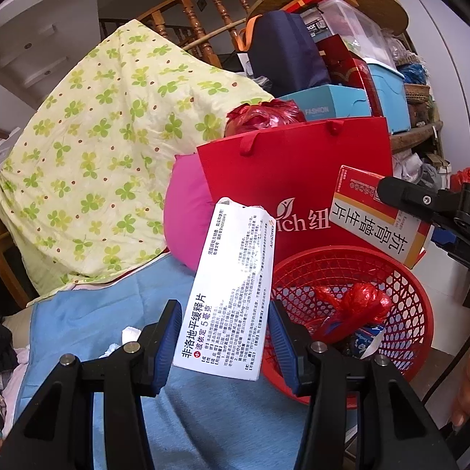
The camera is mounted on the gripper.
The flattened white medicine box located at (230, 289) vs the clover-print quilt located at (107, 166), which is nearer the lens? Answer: the flattened white medicine box
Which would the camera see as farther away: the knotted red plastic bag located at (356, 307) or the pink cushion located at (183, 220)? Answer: the pink cushion
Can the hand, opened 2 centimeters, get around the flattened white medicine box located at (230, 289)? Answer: no
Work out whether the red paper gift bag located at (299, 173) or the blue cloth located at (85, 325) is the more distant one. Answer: the blue cloth
